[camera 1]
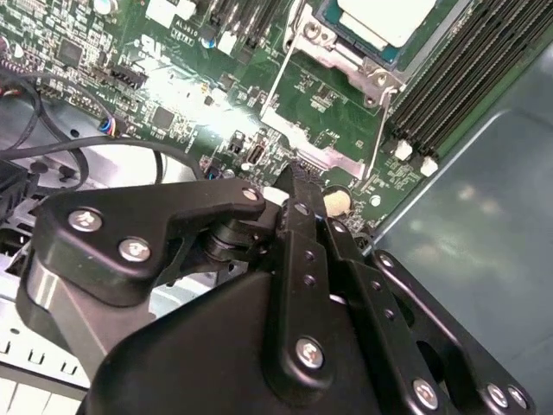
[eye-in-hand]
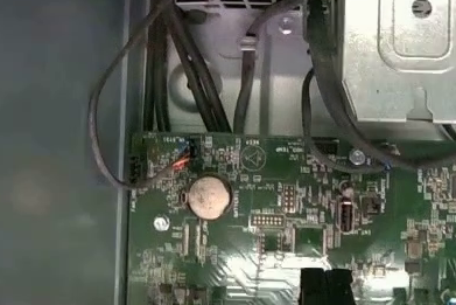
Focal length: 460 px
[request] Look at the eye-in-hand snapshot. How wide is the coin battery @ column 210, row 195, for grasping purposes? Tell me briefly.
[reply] Just about 21 millimetres.
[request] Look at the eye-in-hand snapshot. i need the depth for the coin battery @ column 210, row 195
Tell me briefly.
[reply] 219 millimetres.
